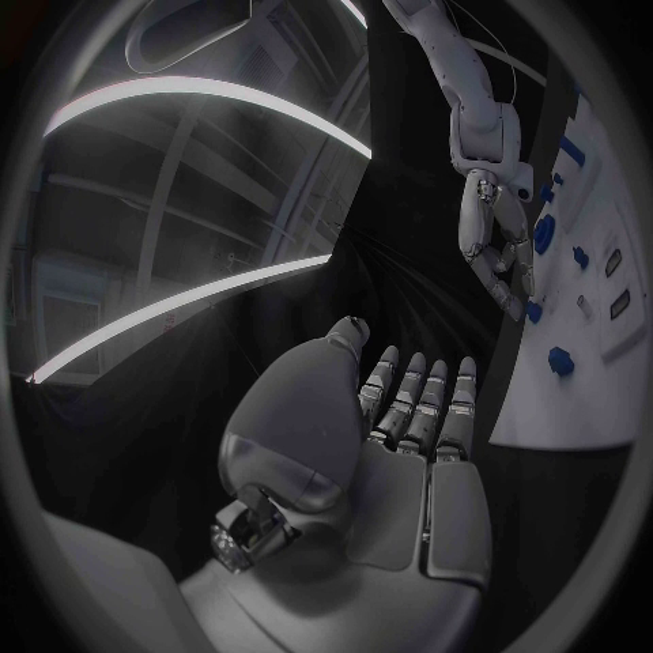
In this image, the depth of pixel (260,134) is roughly 170 centimeters.
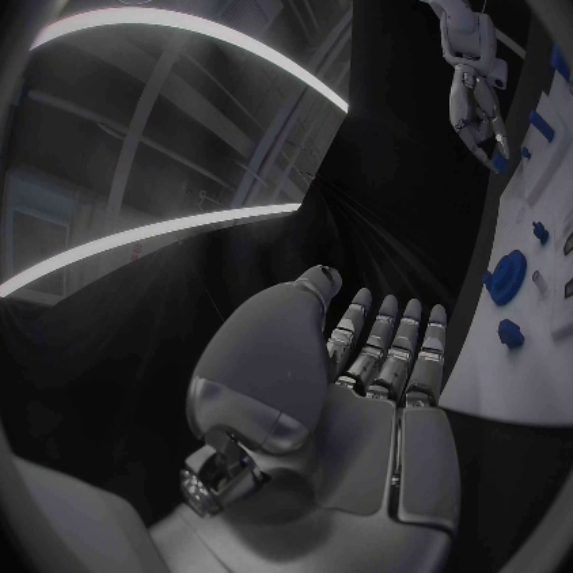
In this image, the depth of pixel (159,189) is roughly 191 centimeters.
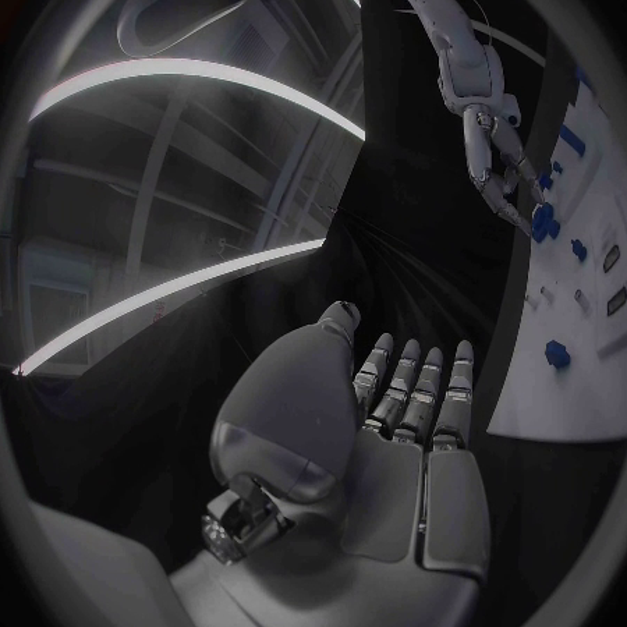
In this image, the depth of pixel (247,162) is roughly 206 centimeters.
